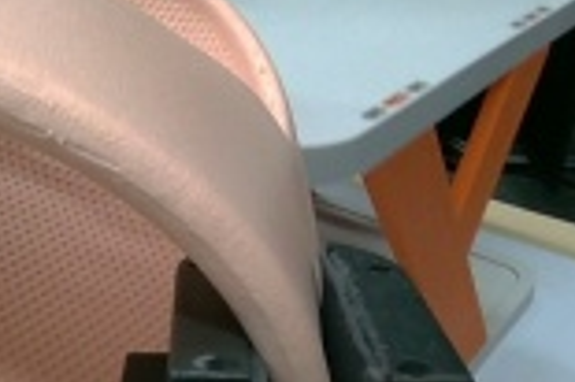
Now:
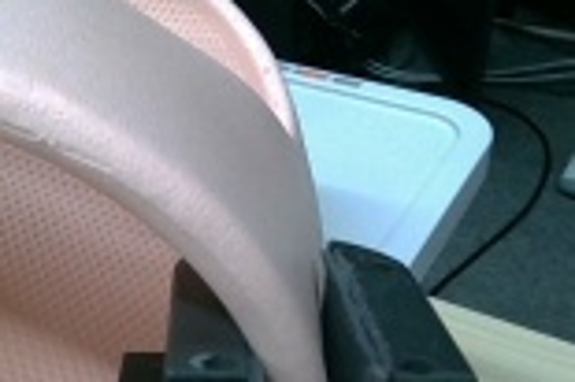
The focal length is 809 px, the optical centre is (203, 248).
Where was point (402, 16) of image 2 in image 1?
hidden
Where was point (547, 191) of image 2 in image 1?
out of view
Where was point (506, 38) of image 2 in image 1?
out of view
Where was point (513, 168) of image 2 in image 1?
out of view
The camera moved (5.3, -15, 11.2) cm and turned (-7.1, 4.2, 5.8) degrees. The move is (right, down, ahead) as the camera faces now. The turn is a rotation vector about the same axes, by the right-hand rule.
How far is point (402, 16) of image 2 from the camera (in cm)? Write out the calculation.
Match in image 1: hidden, so can't triangulate
Depth by eye ≈ 188.2 cm
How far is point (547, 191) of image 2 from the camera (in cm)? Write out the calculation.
Match in image 1: out of view, so can't triangulate
Depth by eye ≈ 163.7 cm
